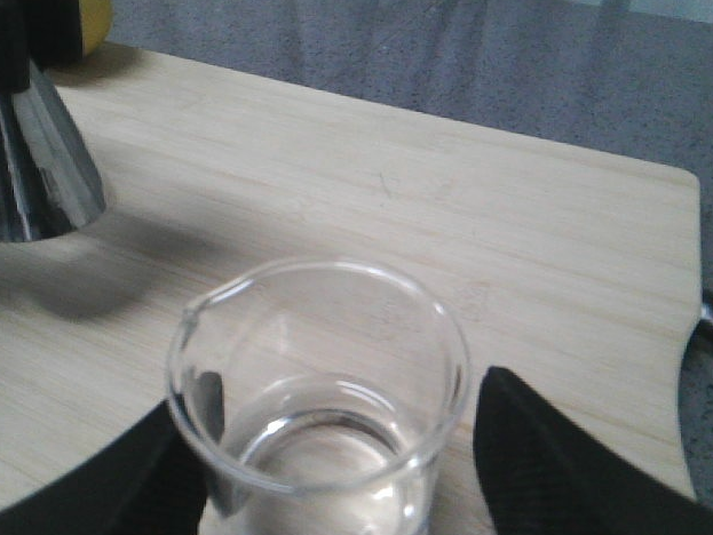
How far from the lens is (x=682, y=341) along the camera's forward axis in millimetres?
177

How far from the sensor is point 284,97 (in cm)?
31.0

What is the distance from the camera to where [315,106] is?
303 mm

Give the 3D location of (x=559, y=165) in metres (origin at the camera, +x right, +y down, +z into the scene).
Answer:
(0.093, -0.047, 0.258)

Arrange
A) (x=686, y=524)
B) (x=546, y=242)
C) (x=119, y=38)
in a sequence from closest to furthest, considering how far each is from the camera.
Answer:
(x=686, y=524), (x=546, y=242), (x=119, y=38)

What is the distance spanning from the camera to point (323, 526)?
4.15 inches

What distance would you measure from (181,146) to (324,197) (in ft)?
0.265

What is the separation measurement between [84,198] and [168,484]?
0.110m

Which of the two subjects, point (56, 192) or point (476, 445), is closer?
point (476, 445)

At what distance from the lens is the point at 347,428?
0.148 meters

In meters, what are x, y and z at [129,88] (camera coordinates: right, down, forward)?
(-0.127, -0.100, 0.314)

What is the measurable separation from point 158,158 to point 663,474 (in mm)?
227

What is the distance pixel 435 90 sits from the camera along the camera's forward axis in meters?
0.370

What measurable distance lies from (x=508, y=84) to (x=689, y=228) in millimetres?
194

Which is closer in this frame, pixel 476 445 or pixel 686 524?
pixel 686 524

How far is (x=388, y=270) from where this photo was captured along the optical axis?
0.198m

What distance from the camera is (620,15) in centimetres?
50.8

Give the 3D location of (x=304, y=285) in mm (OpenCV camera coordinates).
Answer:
(-10, 4, 112)

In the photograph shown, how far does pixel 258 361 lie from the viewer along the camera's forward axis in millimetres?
121

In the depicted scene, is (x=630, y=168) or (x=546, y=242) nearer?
(x=546, y=242)

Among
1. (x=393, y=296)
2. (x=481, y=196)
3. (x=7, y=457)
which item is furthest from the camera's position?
(x=481, y=196)

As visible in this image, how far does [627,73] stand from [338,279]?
377 mm

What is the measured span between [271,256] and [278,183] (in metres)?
0.051
